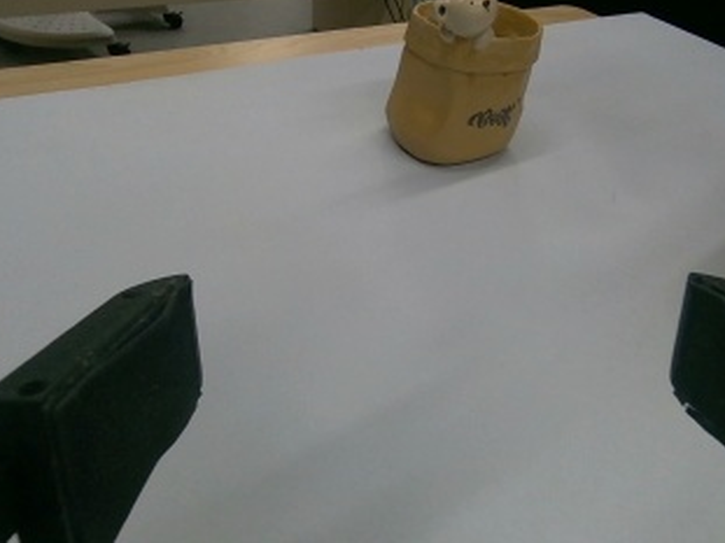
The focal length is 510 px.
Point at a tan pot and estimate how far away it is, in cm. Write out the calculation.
Pixel: (460, 87)
Edge pixels: (400, 66), (522, 97)
Size in the image = √((522 − 400)² + (97 − 66)²) = 126 px
Actual size ≈ 7.4 cm
Depth = focal length × actual size / size in the image = 510 × 7.4 / 126 = 30.0 cm
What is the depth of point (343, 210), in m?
0.271
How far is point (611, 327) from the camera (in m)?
0.230
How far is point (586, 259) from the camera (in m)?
0.264
